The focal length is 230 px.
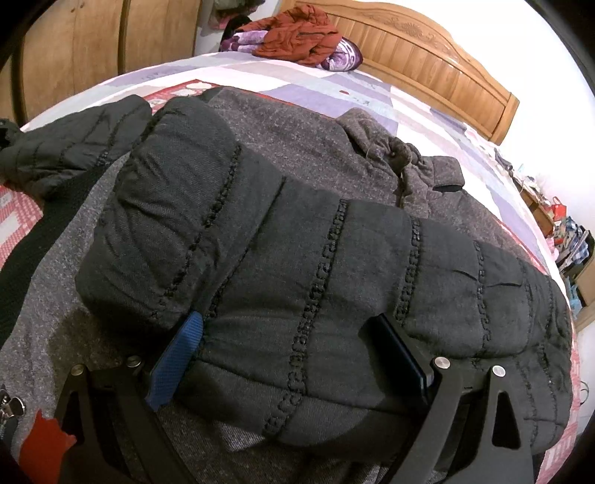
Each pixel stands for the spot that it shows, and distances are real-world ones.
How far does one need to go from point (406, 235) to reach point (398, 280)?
28 mm

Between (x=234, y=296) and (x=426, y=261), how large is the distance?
0.333 ft

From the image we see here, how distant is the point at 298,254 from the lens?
110 mm

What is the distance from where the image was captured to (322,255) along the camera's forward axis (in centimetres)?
11.0

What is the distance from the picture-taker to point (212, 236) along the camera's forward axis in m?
0.10

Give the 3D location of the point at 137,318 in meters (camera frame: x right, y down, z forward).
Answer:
(-0.068, 0.029, 0.079)

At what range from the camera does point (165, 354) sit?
0.07m

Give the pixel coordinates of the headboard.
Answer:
(427, 63)

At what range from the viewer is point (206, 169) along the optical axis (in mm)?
102

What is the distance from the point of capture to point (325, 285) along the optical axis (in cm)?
10.4

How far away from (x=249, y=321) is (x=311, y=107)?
41.5 cm

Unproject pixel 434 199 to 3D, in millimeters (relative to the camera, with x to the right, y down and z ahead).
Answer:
(144, -53, 196)

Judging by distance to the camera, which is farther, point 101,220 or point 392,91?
point 392,91

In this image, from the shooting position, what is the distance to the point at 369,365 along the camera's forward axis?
8.5 cm

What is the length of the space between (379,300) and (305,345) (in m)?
0.04

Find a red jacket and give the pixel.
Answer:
(297, 33)

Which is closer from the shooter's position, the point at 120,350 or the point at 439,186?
the point at 120,350

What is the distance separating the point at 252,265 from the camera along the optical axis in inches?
4.22

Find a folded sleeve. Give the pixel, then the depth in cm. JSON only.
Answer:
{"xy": [316, 268], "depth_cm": 10.8}

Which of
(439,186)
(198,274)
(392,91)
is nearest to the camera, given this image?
(198,274)
